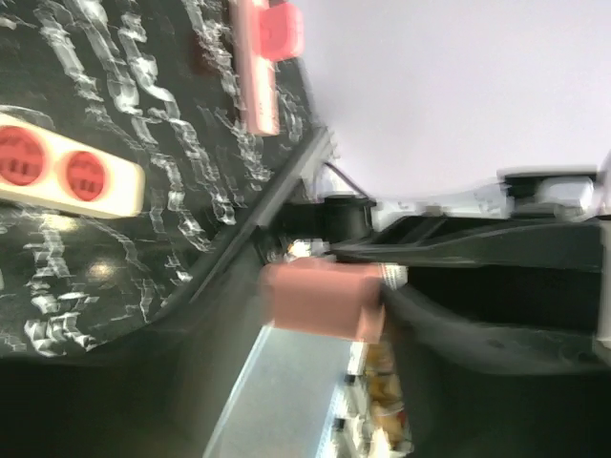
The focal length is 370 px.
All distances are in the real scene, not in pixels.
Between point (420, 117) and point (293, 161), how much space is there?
11.39 inches

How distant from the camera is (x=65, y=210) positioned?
275 mm

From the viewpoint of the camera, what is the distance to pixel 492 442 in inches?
2.56

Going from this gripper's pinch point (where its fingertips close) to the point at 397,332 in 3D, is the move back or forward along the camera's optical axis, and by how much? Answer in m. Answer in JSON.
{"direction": "back", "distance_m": 0.032}

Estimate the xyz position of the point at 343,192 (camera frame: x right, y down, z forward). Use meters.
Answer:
(0.089, -0.098, 0.912)

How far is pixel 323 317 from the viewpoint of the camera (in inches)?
5.61

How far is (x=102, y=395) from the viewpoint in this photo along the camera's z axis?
58 mm

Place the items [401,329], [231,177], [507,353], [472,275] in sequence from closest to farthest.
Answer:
[507,353] → [401,329] → [472,275] → [231,177]

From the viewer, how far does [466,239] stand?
0.170m

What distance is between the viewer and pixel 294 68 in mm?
686

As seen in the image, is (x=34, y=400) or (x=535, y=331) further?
(x=535, y=331)

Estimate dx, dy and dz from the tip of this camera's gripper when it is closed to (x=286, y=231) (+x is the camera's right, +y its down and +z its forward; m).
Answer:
(-0.030, -0.021, 0.445)

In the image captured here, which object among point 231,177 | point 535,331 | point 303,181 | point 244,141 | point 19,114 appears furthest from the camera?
point 303,181

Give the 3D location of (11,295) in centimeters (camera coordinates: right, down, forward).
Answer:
(-20.0, 4.3, 25.0)

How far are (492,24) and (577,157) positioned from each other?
12.33 inches

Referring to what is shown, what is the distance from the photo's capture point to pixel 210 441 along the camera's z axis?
42.5 cm

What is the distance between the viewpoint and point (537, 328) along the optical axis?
177mm

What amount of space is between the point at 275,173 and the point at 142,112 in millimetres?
271

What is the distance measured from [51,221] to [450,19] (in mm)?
675

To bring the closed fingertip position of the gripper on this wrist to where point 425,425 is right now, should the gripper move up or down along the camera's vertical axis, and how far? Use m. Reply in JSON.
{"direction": "down", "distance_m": 0.029}

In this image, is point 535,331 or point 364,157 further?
point 364,157

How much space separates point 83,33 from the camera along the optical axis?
304 millimetres

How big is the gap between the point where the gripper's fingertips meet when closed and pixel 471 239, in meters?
0.082

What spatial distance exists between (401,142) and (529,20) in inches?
11.79

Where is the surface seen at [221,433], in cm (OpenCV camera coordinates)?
(-10.4, 24.3, 44.5)

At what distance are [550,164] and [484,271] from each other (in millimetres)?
695

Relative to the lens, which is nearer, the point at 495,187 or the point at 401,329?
the point at 401,329
